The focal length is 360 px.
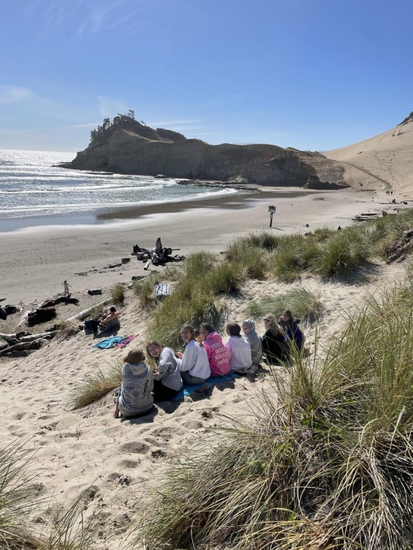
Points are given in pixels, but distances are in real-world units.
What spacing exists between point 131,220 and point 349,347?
899 inches

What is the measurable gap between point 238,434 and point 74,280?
10.6 m

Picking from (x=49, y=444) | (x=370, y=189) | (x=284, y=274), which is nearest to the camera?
(x=49, y=444)

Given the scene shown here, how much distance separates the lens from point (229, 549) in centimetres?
200

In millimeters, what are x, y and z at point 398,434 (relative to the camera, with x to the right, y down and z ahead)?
(1076, 895, 2020)

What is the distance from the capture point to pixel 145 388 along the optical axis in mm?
4246

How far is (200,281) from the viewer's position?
24.9 ft

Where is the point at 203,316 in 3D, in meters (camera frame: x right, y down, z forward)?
(-0.06, 0.76, 6.64)

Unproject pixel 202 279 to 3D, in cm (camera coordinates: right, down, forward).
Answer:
(-8, 10, 770)

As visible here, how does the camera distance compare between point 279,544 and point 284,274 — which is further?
point 284,274

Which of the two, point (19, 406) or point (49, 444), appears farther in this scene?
point (19, 406)

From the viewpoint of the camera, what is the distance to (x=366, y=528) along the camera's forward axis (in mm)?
1777

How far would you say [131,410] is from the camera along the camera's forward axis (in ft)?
13.5

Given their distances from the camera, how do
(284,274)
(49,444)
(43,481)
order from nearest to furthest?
(43,481), (49,444), (284,274)

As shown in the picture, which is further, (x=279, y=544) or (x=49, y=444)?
(x=49, y=444)

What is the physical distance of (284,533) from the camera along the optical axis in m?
1.83

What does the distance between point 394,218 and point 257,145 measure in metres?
62.8

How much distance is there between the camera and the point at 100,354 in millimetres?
6742

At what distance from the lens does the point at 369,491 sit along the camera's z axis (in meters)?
1.83

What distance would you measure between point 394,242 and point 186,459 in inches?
279

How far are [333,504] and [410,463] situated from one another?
1.51 ft

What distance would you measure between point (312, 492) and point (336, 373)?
32.1 inches

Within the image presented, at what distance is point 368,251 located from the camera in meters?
7.73
